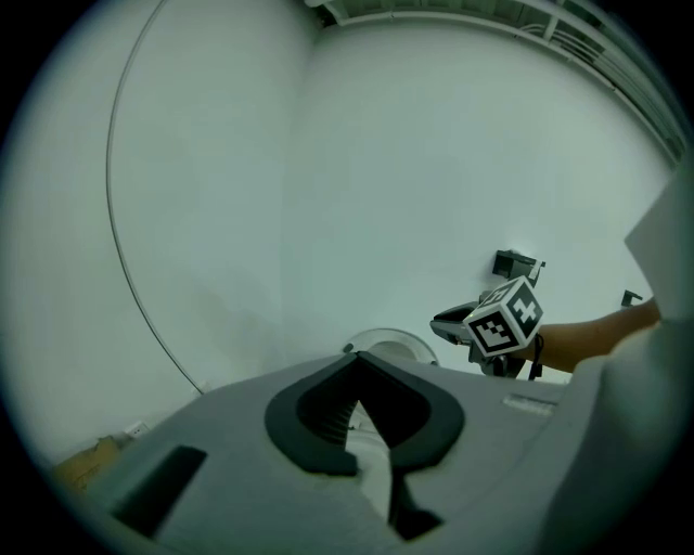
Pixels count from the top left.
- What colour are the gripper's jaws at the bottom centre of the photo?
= Black
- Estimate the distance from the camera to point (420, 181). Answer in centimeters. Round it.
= 56
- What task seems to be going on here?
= It isn't clear, but someone seems to be using hand-held grippers near a round white object by the wall.
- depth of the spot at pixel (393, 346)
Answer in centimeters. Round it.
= 45
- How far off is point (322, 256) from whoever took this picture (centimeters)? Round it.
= 77
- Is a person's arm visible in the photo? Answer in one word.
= Yes
